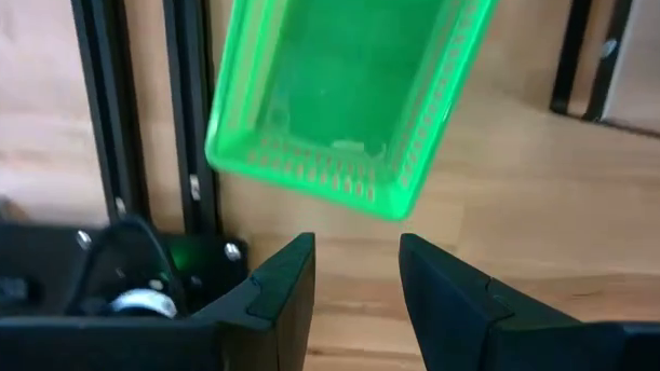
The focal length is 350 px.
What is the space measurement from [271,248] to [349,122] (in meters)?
0.112

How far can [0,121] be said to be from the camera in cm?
24.8

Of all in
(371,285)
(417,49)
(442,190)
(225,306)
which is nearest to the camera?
(225,306)

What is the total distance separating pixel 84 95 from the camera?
9.27 inches

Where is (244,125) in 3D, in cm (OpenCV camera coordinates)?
(-5.4, -3.8, 22.1)

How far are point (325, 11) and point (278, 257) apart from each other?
0.176 meters

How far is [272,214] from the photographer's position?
0.256 meters

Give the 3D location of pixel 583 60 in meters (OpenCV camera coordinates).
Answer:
(0.153, -0.075, 0.209)

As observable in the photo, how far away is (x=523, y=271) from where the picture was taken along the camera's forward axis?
25.5 cm

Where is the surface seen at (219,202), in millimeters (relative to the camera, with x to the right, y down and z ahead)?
(-80, 12, 254)

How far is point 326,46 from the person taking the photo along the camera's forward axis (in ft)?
0.714

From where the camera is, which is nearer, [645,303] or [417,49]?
[417,49]

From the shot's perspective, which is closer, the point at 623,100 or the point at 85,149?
the point at 623,100

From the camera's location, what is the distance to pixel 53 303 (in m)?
0.271

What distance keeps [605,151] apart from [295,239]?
0.230 metres

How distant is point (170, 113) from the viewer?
238 millimetres

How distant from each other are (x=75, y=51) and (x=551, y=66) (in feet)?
0.989

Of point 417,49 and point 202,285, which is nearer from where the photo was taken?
point 417,49

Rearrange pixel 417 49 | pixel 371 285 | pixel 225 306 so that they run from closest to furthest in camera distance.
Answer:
1. pixel 225 306
2. pixel 417 49
3. pixel 371 285

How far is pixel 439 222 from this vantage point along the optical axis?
0.248 metres

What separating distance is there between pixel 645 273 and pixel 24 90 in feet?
1.494

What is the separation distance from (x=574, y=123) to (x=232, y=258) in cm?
24.2

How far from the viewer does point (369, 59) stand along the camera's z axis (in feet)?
0.715
